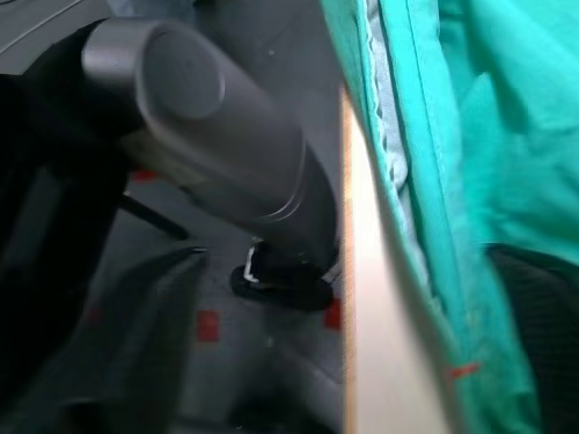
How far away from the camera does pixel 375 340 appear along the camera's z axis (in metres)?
0.11

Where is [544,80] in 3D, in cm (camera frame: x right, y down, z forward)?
(6.0, -3.2, 10.4)

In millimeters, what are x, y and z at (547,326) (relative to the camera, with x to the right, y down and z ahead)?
(46, 19, 79)

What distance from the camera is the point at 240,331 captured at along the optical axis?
853 millimetres

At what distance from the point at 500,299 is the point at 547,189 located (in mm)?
27

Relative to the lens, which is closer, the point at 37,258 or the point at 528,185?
the point at 528,185

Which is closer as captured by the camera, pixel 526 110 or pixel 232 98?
pixel 526 110

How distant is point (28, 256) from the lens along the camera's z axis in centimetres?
22.6

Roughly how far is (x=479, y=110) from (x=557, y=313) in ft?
0.18

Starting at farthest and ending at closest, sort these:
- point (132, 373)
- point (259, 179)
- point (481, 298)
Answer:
1. point (259, 179)
2. point (481, 298)
3. point (132, 373)

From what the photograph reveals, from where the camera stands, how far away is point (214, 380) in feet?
2.76

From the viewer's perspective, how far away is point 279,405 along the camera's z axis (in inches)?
31.75

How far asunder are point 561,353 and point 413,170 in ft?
0.15

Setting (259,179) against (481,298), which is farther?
(259,179)

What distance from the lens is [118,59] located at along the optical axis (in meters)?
0.26

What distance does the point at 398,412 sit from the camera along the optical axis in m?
0.10

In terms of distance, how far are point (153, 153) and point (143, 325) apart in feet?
0.73

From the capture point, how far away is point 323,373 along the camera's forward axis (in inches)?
32.04

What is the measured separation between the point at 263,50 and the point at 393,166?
958mm

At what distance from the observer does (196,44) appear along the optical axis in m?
0.28

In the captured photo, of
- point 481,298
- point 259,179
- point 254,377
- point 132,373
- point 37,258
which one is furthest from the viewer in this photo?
point 254,377

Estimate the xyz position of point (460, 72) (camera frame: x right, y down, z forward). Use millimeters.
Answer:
(45, -38, 118)
